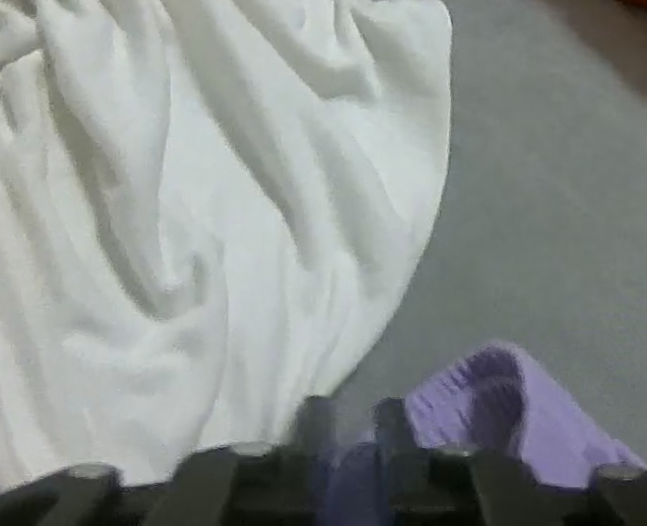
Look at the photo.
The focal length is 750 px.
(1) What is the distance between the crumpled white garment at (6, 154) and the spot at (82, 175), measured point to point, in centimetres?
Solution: 1.7 centimeters
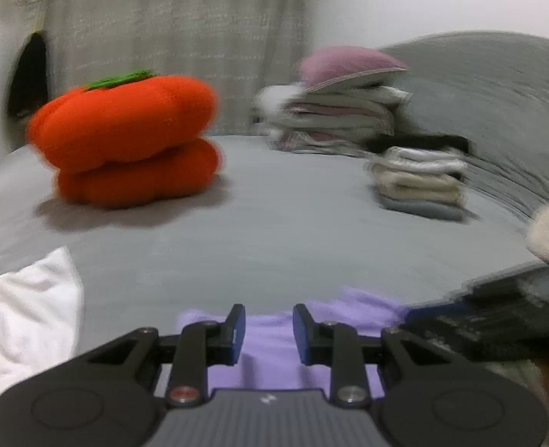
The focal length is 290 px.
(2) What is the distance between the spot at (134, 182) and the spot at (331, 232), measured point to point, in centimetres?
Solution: 31.1 centimeters
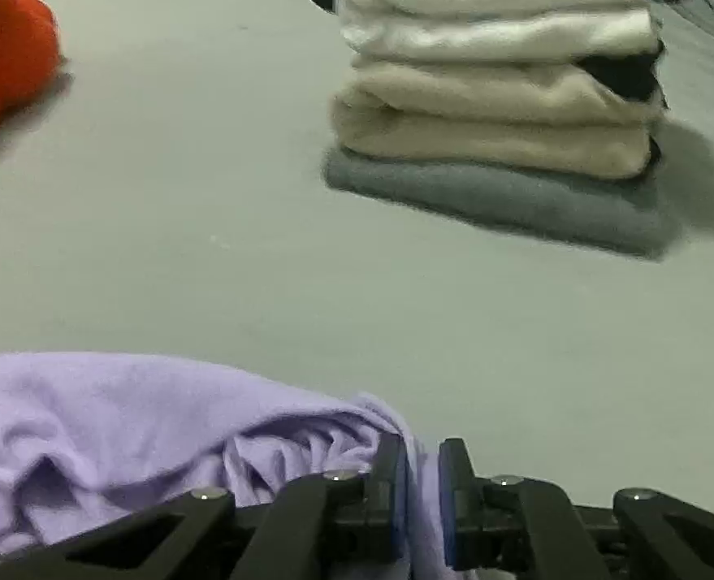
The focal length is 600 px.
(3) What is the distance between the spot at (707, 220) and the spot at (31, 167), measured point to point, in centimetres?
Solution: 46.6 centimeters
